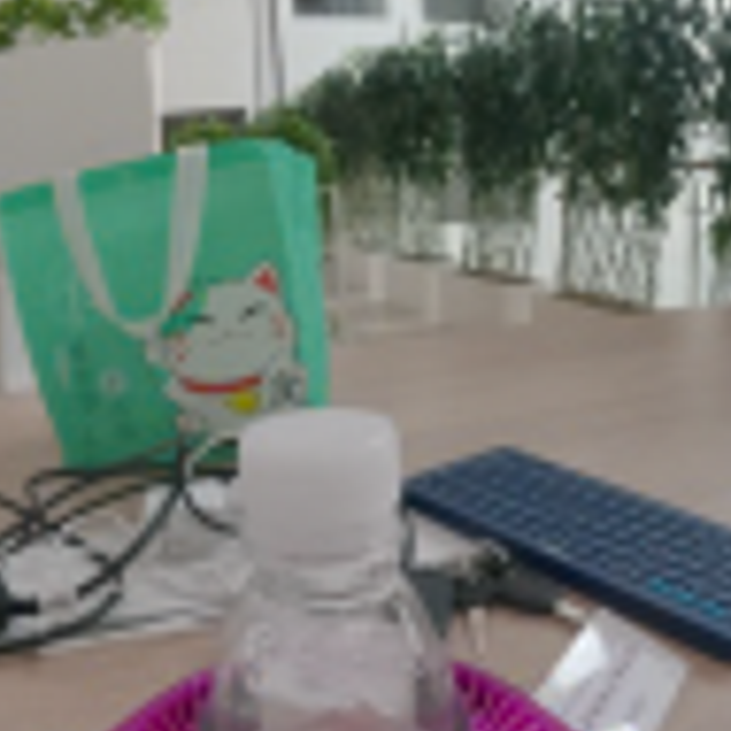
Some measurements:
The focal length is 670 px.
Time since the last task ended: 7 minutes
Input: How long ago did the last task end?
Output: 7 minutes ago
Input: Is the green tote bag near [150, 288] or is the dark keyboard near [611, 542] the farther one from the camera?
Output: green tote bag
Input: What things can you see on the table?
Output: Bag, bottle, keyboard, cables, magenta basket, small card
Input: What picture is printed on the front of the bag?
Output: A white cartoon cat
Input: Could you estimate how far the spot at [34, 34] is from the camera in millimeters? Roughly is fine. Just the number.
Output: 2435
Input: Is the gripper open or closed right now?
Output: I can't tell, because no gripper fingers are visible in the photo.
